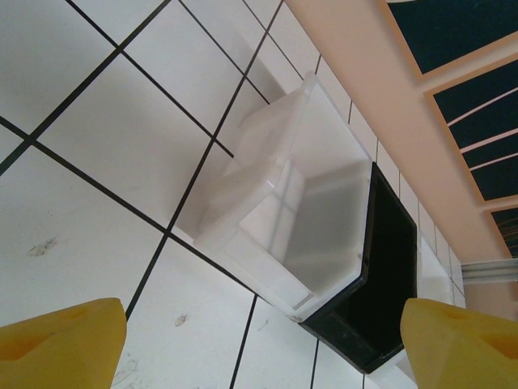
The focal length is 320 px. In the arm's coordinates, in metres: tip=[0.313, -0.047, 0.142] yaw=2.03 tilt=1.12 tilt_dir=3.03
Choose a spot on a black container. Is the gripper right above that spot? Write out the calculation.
Black container: pixel (373, 332)
Going straight down, the gripper lands at: (82, 320)
Error right in the picture ≈ 0.295 m
Error up in the picture ≈ -0.006 m
Picture right, in the arm's axes = (cos(yaw), sin(yaw)) = (cos(2.03), sin(2.03)) = (-0.443, 0.896)
Picture up, in the arm's axes = (-sin(yaw), cos(yaw)) = (-0.896, -0.443)
Move = error right × picture right + error up × picture up = 0.295 × (-0.443, 0.896) + (-0.006) × (-0.896, -0.443) = (-0.125, 0.267) m
Goal = tip + move = (0.313, -0.047) + (-0.125, 0.267) = (0.188, 0.220) m
Distance to move = √((-0.125)² + 0.267²) = 0.295 m
Lined up (within 0.02 m)? 0.295 ≥ 0.02, so no
